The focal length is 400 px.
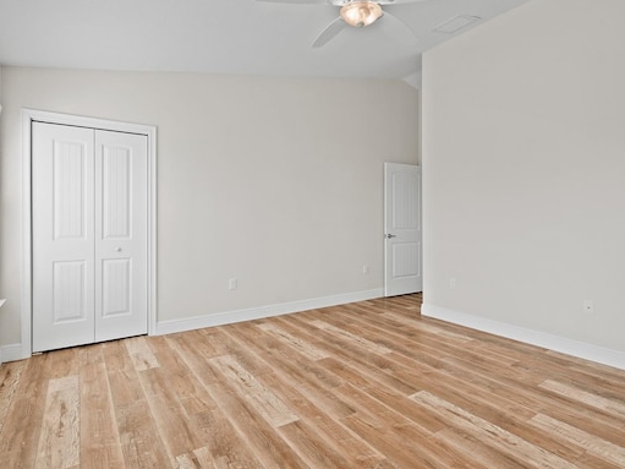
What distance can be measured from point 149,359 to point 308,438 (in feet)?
6.26

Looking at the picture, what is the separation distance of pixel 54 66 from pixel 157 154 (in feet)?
3.68

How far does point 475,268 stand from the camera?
14.0 feet

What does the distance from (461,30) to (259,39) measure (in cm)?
212

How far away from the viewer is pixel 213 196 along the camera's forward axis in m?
4.53

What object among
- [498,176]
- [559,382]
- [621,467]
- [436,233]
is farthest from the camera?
[436,233]

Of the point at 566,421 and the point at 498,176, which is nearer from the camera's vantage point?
the point at 566,421

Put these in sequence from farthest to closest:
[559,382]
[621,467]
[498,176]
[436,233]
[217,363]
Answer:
[436,233]
[498,176]
[217,363]
[559,382]
[621,467]

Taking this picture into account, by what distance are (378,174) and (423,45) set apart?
188cm

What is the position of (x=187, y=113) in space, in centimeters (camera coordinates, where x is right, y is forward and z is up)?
(-134, 435, 131)

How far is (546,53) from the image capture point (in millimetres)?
3543

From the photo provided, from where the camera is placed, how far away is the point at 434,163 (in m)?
4.71

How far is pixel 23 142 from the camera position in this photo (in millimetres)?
3573

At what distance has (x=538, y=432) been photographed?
7.22 feet

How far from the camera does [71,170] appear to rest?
12.4ft

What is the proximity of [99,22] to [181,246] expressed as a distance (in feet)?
7.14

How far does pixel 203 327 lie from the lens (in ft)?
14.6

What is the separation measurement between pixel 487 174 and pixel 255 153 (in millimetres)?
2622

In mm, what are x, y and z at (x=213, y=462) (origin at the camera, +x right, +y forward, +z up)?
(-489, 2028, -1128)

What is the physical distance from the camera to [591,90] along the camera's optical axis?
3.24m

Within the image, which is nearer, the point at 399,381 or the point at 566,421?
the point at 566,421

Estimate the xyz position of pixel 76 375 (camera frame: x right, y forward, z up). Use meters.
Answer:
(-1.84, 3.21, -1.09)
